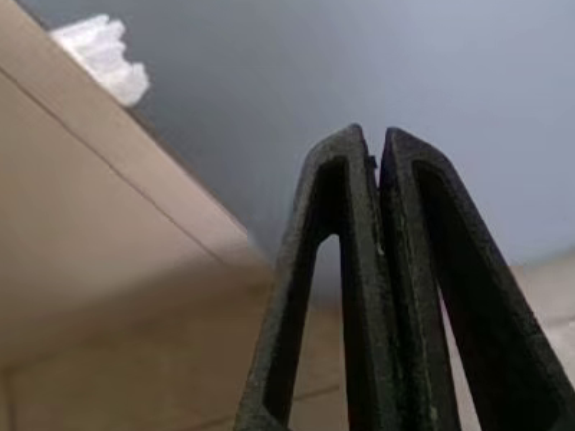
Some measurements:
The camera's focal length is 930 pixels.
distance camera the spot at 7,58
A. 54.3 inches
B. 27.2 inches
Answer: B. 27.2 inches
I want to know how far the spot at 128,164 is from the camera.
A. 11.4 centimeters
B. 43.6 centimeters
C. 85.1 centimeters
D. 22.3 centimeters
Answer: C. 85.1 centimeters
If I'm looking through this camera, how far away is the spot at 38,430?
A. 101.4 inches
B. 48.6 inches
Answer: B. 48.6 inches
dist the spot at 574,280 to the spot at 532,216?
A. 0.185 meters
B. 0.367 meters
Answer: A. 0.185 meters
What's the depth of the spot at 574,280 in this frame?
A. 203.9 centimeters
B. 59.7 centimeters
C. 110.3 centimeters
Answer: C. 110.3 centimeters
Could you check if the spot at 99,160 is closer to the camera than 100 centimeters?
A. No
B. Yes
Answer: B. Yes
